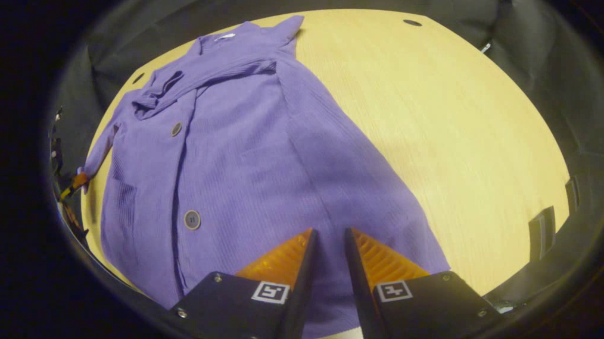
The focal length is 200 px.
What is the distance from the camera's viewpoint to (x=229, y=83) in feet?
0.735

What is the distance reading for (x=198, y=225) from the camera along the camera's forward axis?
0.143m

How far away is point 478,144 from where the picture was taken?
0.146 m

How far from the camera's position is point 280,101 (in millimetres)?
193

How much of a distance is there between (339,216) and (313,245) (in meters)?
0.032

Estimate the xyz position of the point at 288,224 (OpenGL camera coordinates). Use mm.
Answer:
(-11, -47, -139)

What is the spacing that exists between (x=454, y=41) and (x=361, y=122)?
1.428 ft

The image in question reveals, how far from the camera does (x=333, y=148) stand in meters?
0.158

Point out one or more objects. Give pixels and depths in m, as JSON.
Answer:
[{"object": "purple ribbed button-front garment", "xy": [231, 147], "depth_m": 0.174}, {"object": "pale wooden table", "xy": [457, 116], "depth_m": 0.165}]

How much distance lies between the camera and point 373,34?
0.264 metres

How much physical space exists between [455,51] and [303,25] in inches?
13.71

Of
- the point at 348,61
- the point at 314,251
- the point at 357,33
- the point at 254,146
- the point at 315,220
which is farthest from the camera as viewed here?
the point at 357,33

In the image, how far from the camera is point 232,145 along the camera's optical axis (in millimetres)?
174

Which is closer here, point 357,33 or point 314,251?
point 314,251

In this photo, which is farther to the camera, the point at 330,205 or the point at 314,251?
the point at 330,205

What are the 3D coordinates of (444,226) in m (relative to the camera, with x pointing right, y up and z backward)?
(0.120, -0.061, -0.124)

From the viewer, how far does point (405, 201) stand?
129mm

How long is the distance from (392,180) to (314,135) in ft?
0.264
